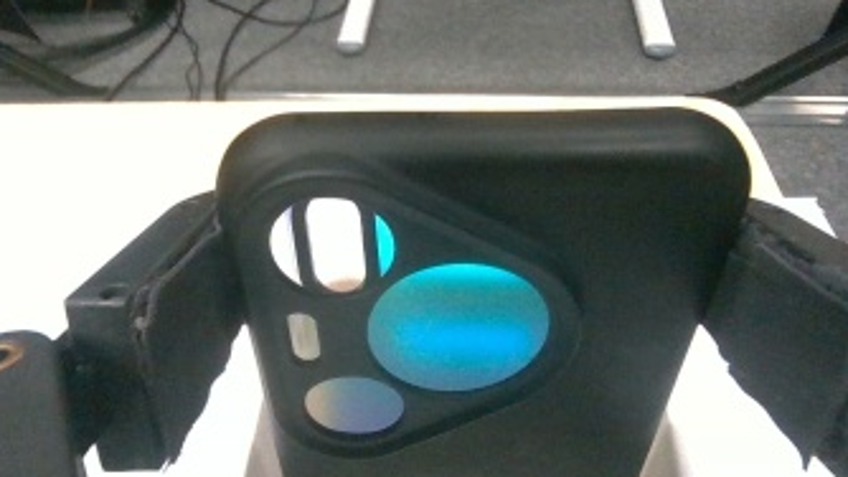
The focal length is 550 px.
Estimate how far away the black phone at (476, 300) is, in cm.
8.5
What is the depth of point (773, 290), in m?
0.075
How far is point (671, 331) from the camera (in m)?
0.088
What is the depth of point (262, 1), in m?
1.568
